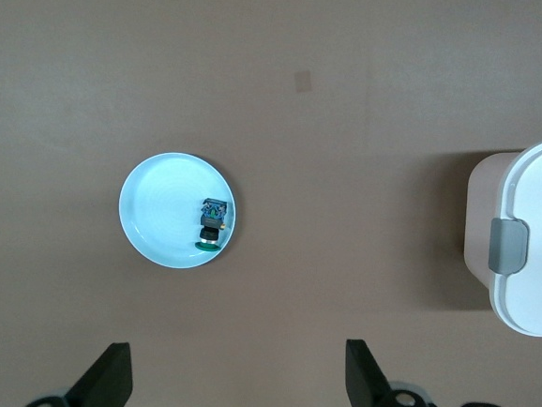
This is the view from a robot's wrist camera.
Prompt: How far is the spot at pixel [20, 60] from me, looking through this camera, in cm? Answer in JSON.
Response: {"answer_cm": 54.9}

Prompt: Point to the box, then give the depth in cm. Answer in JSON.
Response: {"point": [528, 253], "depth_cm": 41.6}

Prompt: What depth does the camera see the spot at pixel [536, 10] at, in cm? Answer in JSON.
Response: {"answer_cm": 51.0}

